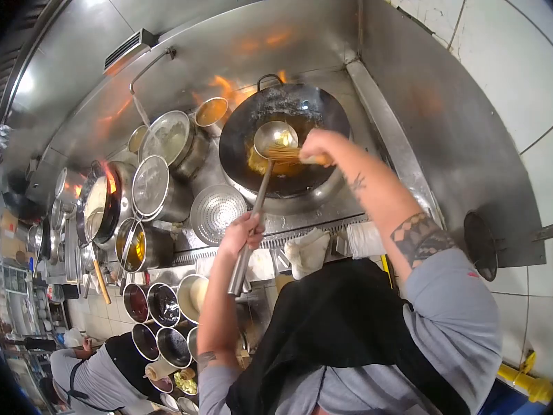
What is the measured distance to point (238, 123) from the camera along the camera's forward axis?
718 millimetres

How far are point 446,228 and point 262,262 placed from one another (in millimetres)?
652

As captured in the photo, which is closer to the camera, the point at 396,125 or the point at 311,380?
the point at 311,380

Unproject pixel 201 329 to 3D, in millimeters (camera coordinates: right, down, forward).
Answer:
(-159, 251, 367)

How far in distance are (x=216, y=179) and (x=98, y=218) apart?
2.152 ft

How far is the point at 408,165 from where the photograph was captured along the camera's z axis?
66.3 centimetres

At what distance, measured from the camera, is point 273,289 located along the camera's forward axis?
138.3 cm

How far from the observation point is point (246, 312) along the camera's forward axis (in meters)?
1.01

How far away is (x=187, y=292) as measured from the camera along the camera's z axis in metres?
0.69

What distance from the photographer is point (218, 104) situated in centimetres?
86.7

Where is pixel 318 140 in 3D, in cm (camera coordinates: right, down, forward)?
(9.6, -15.4, 46.8)

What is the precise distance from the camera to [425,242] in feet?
0.73

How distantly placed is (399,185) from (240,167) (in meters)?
0.55

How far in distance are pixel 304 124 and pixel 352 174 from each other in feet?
1.53

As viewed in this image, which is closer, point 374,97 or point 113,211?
point 374,97

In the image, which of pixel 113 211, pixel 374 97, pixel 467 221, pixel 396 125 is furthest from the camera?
pixel 113 211

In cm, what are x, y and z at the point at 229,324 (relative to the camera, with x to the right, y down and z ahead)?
(-10.0, 24.0, 38.2)

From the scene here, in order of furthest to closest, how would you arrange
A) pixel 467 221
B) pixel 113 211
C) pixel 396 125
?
1. pixel 113 211
2. pixel 396 125
3. pixel 467 221

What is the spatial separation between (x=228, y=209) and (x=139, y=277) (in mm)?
545

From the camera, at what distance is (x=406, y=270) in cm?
23.2

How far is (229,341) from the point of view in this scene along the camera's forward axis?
1.214 feet

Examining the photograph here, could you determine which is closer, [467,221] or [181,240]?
[467,221]

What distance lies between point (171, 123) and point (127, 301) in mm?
831
